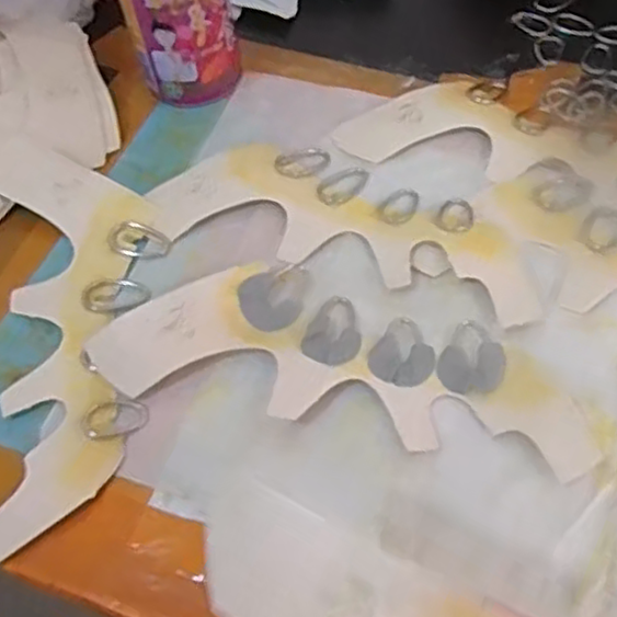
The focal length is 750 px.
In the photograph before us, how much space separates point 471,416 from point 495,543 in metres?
0.05

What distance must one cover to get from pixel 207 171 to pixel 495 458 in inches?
8.97

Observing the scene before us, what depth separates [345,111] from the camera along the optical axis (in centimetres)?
45.8

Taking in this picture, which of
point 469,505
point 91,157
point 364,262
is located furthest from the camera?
point 91,157

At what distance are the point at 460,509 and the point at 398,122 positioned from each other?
231 millimetres

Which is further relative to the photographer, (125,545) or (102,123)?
(102,123)

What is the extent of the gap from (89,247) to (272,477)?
0.17 m

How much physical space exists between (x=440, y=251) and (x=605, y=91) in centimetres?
17.3

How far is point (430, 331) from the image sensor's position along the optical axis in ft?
1.21

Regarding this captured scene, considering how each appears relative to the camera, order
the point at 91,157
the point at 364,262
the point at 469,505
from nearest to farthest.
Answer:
the point at 469,505, the point at 364,262, the point at 91,157

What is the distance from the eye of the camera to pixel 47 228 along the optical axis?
0.43 m

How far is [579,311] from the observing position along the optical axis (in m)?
0.37

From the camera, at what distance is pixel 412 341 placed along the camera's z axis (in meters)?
0.37

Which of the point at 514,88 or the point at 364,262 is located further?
the point at 514,88

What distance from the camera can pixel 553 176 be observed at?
1.374 ft

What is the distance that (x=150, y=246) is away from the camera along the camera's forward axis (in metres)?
0.42

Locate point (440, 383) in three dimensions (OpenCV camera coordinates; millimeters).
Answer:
(62, 34, 355)

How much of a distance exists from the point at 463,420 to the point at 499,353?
3.7cm

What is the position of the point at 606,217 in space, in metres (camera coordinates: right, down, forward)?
(0.162, -0.049, 0.399)

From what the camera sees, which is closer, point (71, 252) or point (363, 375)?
point (363, 375)

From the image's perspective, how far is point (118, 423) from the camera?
0.36 meters

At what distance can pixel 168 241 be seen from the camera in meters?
0.42

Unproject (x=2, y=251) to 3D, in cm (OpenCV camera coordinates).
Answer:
(-17.2, -3.3, 42.5)
